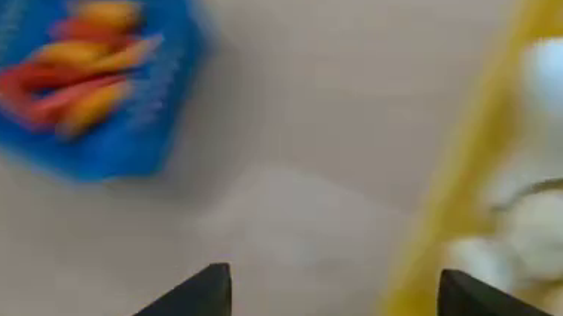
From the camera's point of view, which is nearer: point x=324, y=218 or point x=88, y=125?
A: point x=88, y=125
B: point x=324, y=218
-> B
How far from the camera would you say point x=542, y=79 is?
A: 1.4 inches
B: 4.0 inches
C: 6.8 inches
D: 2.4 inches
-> C
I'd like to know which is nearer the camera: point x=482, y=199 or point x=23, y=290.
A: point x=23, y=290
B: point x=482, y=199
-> B
